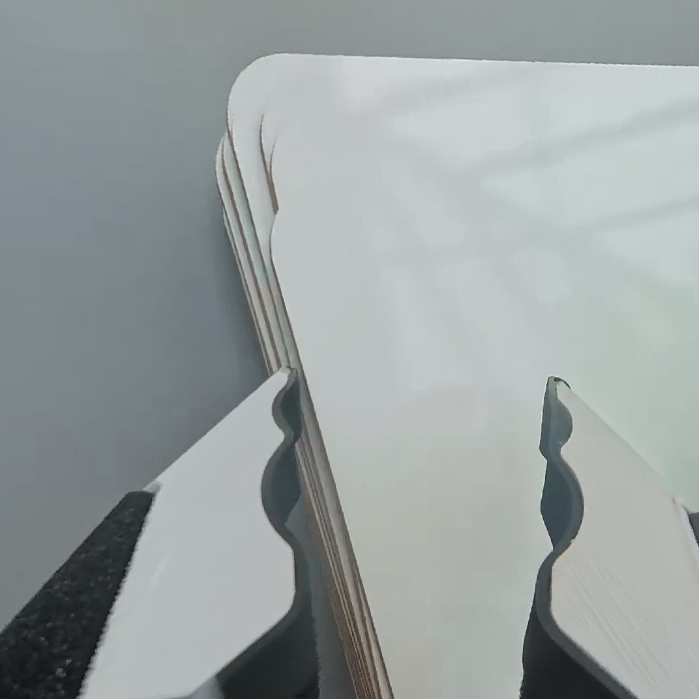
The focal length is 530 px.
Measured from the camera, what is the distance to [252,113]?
16.2 cm

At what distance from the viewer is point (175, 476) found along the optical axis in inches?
3.89

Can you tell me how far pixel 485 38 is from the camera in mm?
245

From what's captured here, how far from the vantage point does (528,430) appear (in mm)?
174

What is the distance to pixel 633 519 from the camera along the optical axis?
7.8cm

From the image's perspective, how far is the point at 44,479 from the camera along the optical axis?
17.1 centimetres

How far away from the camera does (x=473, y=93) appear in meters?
0.185

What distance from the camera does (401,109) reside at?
0.176 meters

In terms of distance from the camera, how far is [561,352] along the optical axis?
0.600ft
